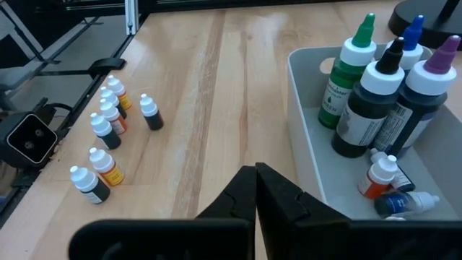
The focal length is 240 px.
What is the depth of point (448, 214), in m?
0.197
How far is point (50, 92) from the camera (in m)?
1.764
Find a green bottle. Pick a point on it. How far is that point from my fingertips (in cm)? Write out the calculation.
Where the fingertips would meet: at (254, 171), depth ≈ 10.9 cm
Green bottle: at (359, 47), depth ≈ 20.1 cm
Ahead = object depth - fingertip depth = 20.1 - 10.9 = 9.2 cm
Right of the fingertips ≈ 10.0 cm
Down from the fingertips ≈ -9.1 cm
Distance = √(ahead² + right² + down²) = √(9.2² + 10.0² + (-9.1)²) = 16.4 cm
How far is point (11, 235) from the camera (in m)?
0.213
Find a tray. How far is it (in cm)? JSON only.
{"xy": [329, 177], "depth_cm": 23.0}
